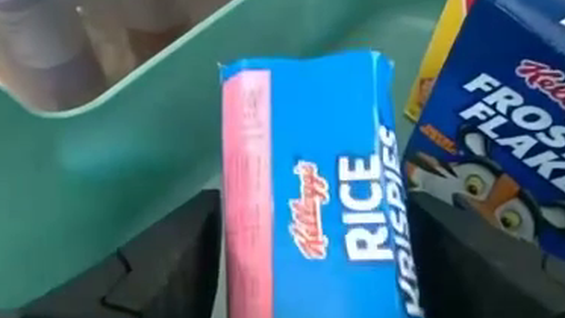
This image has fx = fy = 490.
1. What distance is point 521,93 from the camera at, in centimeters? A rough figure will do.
13 cm
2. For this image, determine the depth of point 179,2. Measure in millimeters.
222 mm
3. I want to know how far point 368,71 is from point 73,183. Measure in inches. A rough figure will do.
4 in
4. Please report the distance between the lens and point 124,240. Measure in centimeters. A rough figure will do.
20 cm
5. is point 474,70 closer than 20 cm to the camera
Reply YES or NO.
YES
